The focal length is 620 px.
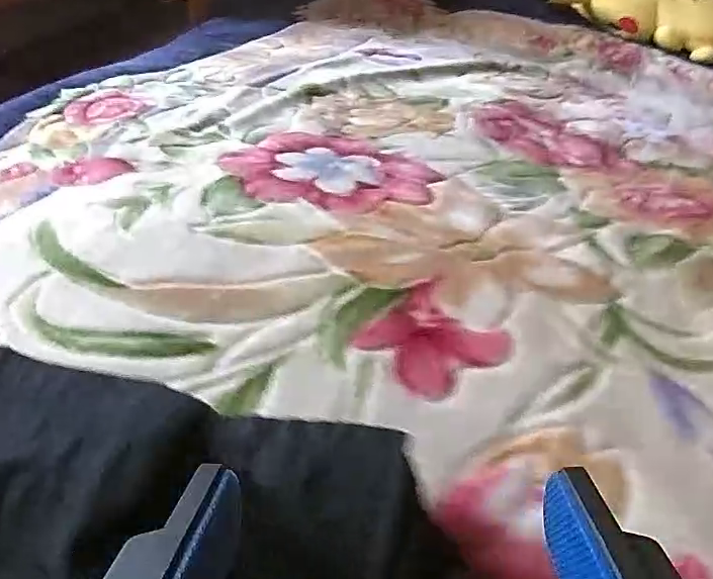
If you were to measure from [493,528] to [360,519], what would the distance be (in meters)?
0.08

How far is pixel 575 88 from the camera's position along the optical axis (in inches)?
41.55

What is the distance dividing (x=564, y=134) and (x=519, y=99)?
0.14 m

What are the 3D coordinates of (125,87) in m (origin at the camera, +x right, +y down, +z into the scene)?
(-0.322, -0.282, 0.803)

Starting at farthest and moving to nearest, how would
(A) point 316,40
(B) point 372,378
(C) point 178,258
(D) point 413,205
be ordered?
1. (A) point 316,40
2. (D) point 413,205
3. (C) point 178,258
4. (B) point 372,378

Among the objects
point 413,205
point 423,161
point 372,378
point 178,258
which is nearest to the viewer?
point 372,378

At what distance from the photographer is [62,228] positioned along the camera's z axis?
0.49m

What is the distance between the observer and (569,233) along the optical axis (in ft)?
1.87

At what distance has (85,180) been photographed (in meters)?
0.57

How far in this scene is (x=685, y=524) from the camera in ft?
0.99

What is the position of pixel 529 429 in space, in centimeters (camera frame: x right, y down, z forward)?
(10.3, 8.4, 36.0)

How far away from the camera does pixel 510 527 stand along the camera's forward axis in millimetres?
296

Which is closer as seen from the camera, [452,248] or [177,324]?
[177,324]

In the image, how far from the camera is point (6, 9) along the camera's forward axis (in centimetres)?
113.2

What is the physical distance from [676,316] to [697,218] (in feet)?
0.82

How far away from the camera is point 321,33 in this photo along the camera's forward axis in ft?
3.73

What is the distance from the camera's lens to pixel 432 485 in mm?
321

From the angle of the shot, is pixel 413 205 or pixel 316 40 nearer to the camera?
pixel 413 205

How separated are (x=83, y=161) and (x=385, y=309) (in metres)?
0.38

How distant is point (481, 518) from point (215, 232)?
0.32 meters

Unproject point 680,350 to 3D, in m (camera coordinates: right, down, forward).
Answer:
(0.246, 0.045, 0.433)

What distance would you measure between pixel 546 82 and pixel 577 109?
0.446 ft

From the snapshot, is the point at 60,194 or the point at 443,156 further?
the point at 443,156
